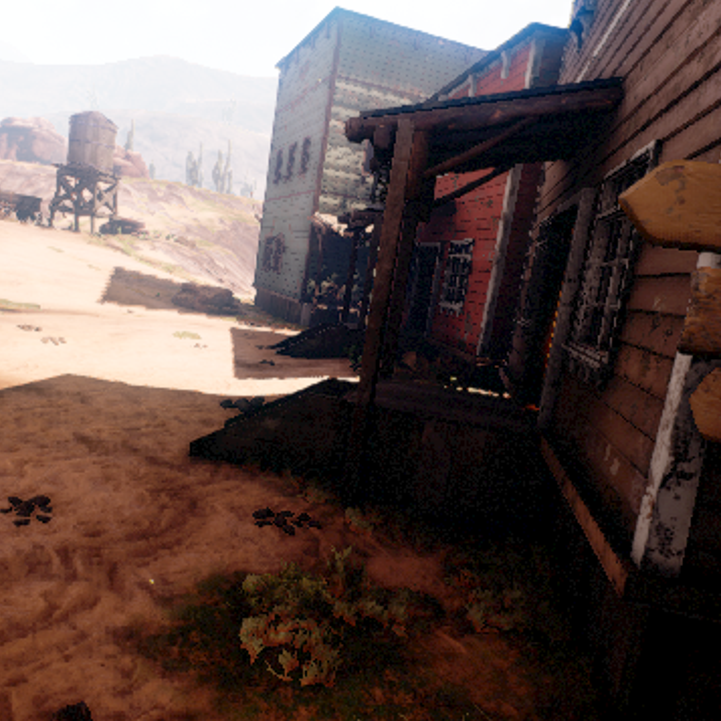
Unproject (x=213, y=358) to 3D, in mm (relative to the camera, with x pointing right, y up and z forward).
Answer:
(-3194, 54, 13756)

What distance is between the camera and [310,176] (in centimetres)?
2426

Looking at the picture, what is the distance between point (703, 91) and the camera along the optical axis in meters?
3.59

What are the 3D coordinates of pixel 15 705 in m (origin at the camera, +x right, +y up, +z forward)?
(-1.66, -1.65, 3.00)

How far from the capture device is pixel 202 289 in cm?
2582

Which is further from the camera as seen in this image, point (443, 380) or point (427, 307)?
point (427, 307)

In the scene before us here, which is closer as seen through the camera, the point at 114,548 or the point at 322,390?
the point at 114,548

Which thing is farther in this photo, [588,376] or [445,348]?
[445,348]

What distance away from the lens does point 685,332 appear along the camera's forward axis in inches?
82.9

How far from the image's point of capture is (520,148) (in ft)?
25.3

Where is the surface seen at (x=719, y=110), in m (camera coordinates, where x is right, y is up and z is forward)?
(1.78, 1.25, 3.31)

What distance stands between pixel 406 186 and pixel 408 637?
3.82 meters

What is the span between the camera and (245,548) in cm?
506

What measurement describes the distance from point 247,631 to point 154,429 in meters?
4.56

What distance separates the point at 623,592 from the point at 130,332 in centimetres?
1427

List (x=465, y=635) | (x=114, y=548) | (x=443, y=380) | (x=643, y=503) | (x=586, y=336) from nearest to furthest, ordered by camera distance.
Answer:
(x=643, y=503) → (x=465, y=635) → (x=114, y=548) → (x=586, y=336) → (x=443, y=380)

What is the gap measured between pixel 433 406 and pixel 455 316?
783 centimetres

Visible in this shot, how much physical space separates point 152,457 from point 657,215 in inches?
232

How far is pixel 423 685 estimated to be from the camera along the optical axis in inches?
141

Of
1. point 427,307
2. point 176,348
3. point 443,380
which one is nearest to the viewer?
point 443,380

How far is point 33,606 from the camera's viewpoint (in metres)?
3.82

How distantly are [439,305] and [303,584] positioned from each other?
11.7 meters

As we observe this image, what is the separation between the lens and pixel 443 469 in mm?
6348
